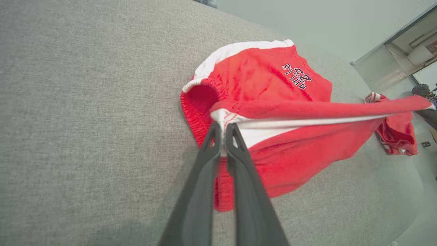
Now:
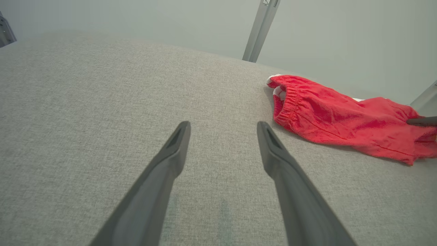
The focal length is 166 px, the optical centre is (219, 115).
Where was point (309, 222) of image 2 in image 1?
on the gripper
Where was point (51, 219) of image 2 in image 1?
out of view
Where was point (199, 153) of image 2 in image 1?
[112, 169]
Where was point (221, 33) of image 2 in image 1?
out of view
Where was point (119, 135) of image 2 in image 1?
out of view
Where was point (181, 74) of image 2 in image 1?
[86, 29]
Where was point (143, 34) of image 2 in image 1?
out of view
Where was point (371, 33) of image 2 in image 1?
out of view
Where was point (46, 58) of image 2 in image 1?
out of view
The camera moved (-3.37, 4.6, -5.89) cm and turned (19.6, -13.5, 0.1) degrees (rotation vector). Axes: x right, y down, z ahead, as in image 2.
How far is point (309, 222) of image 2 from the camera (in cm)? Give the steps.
Match in image 1: it moves with the camera, so can't triangulate
Depth ≈ 5.5 cm
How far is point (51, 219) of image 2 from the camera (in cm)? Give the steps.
Match in image 1: out of view, so can't triangulate
Depth ≈ 11.8 cm
